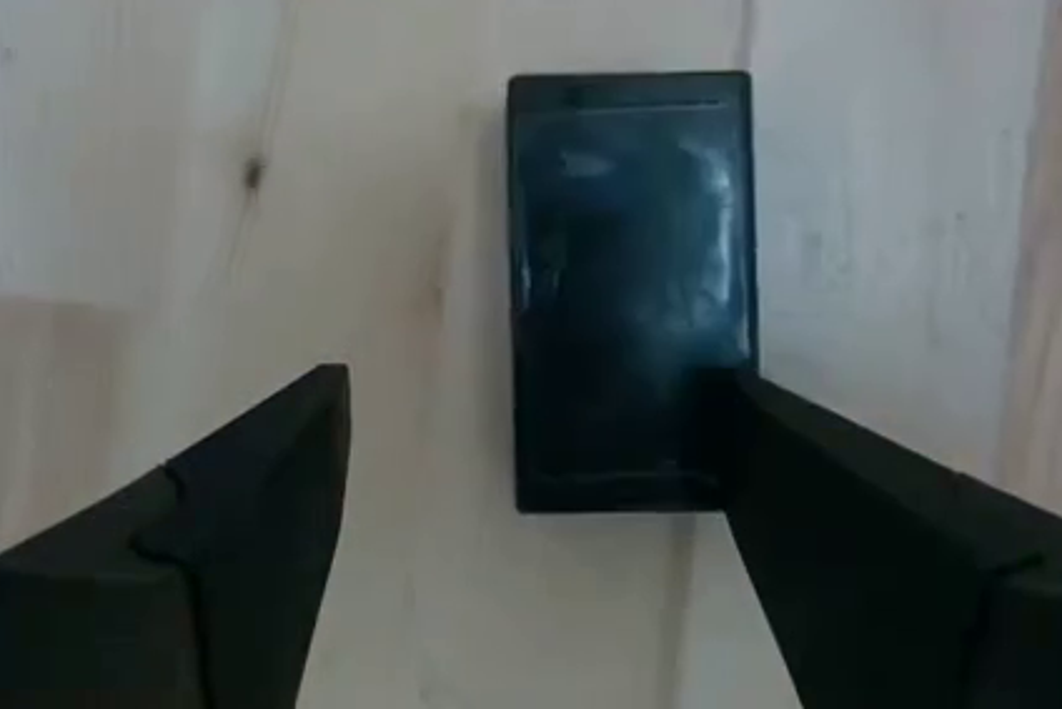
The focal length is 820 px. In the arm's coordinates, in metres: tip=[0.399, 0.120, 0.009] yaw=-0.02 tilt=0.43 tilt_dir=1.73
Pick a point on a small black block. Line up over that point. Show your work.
Small black block: at (629, 284)
Where the gripper would land: (535, 399)
Gap right in the image ≈ 0.012 m
Gap up in the image ≈ 0.015 m
Image right, in the arm's axes = (cos(yaw), sin(yaw)) = (cos(-0.02), sin(-0.02)) = (1.000, -0.020)
Image up, in the arm's axes = (-sin(yaw), cos(yaw)) = (0.020, 1.000)
Move = gap right × image right + gap up × image up = 0.012 × (1.000, -0.020) + 0.015 × (0.020, 1.000) = (0.012, 0.015) m
Target = tip + move = (0.399, 0.120) + (0.012, 0.015) = (0.411, 0.135) m
Length of the move = √(0.012² + 0.015²) = 0.019 m
Lined up to begin with (within 0.02 m)? 0.019 < 0.02, so yes
